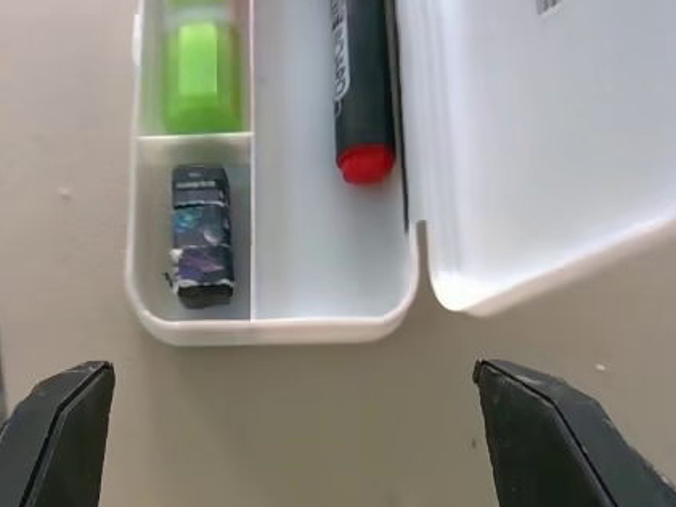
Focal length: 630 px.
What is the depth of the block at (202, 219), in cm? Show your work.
Physical span ≈ 4.4 cm
Edge pixels: (202, 166), (202, 307)
Span in pixels = 307 − 166 = 141 px
Distance from the camera = focal length × physical span / span in pixels = 630 × 4.4 / 141 = 19.7 cm
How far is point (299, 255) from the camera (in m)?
0.193
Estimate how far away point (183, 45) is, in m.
0.205
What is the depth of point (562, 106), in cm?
14.7
